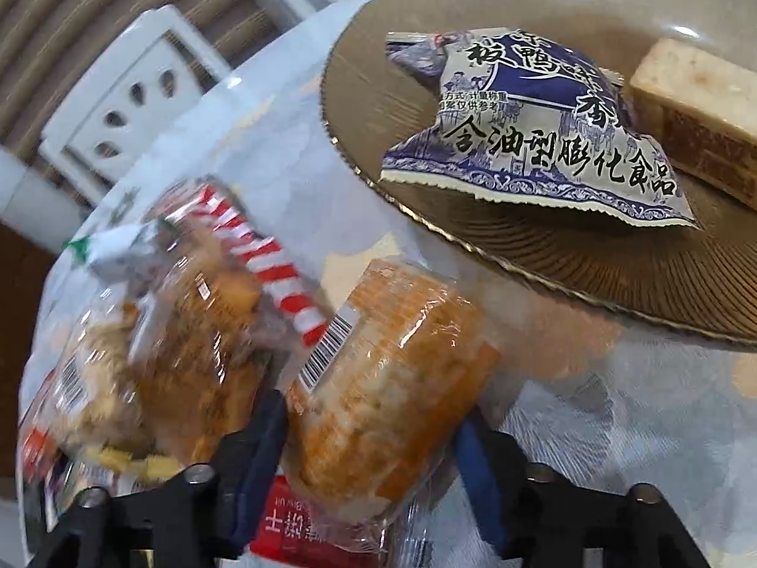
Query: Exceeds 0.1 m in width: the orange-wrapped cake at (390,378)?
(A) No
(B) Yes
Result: (A) No
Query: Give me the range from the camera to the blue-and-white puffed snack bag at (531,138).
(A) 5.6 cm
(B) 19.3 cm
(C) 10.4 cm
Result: (C) 10.4 cm
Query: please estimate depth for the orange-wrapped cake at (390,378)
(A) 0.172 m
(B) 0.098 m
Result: (B) 0.098 m
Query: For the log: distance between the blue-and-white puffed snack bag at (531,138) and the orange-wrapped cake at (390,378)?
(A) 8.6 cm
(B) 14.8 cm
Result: (A) 8.6 cm
